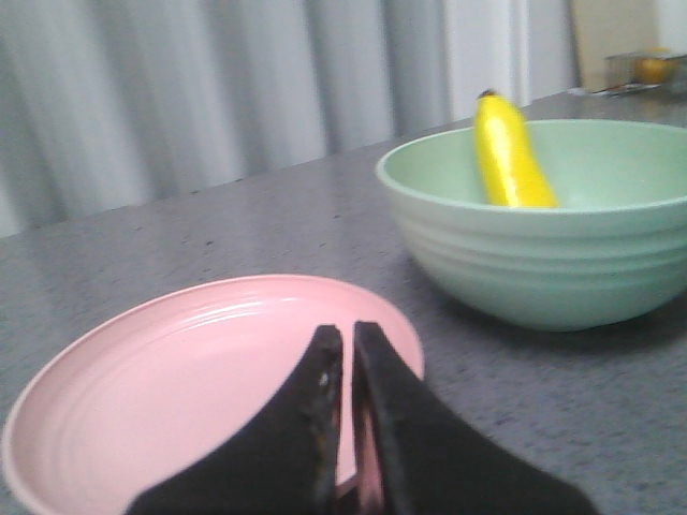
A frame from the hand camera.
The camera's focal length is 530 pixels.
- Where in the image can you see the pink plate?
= x=162, y=376
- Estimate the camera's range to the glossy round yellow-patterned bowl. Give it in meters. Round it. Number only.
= No glossy round yellow-patterned bowl in view.
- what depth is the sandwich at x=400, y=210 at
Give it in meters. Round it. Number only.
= Not in this picture.
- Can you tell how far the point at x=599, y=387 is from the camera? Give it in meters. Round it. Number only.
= 0.27
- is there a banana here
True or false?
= True.
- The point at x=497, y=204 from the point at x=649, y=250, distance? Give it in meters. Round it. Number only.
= 0.14
